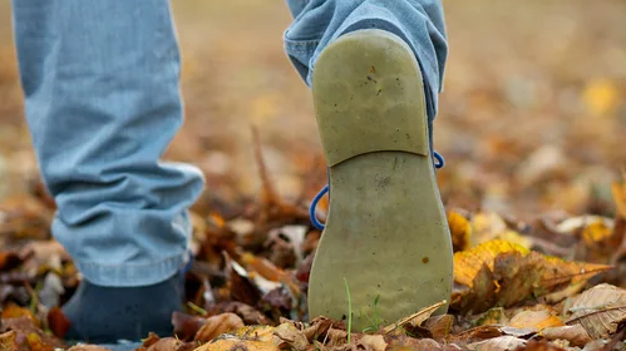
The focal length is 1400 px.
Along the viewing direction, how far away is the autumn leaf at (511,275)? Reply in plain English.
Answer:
The camera is separated from the autumn leaf at (511,275) by 44.4 inches.
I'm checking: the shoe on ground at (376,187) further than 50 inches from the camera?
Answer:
nope
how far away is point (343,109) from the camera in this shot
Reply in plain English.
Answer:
In this image, the depth of point (343,109) is roughly 40.2 inches.
